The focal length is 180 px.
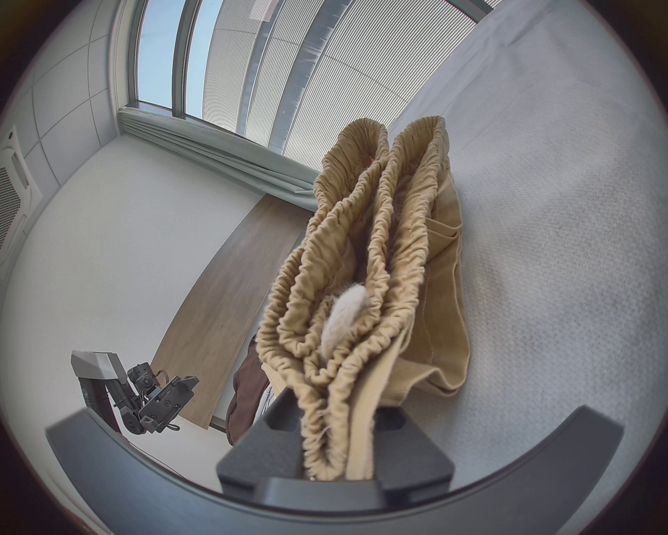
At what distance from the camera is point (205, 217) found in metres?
1.031

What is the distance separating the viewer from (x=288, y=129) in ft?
3.090

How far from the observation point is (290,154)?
1.057 metres

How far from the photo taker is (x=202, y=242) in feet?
3.154

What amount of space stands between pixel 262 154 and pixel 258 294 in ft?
2.909

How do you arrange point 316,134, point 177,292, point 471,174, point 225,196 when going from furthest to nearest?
point 225,196, point 316,134, point 177,292, point 471,174

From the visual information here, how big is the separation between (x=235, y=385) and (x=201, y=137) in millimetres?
1516

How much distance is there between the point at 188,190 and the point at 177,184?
5.09 inches

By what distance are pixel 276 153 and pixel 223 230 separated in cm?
60.1

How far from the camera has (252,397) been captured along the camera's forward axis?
0.328 metres

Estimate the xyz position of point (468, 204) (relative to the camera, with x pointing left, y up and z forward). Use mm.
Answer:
(-90, 42, 99)

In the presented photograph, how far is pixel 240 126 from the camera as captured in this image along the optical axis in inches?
38.75

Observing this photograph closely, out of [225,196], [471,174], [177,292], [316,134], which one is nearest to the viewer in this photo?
[471,174]

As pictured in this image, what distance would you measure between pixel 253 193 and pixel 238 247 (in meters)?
0.507

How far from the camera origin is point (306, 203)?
1157mm

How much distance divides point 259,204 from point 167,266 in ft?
2.403

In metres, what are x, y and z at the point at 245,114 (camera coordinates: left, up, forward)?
(0.593, 1.034, 0.912)

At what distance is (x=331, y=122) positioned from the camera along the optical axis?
85.9 cm

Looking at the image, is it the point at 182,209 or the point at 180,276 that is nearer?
the point at 180,276

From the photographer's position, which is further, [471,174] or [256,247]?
[256,247]

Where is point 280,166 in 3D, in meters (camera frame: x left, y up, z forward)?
(0.344, 0.663, 1.062)

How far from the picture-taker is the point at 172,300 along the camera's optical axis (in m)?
0.759

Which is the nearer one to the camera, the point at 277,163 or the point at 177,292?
the point at 177,292
